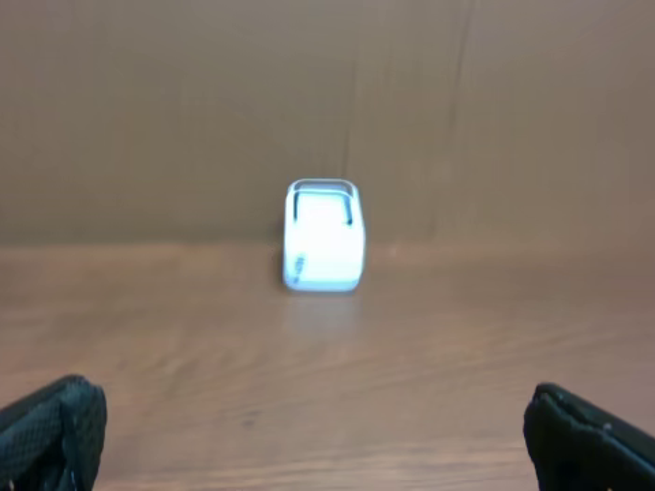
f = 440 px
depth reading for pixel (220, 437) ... 12.6 inches
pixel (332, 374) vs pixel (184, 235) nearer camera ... pixel (332, 374)
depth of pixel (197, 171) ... 23.5 inches
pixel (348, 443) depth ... 12.7 inches
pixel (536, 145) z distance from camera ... 25.8 inches
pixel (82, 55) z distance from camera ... 20.5 inches
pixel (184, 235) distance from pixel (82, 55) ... 10.2 inches
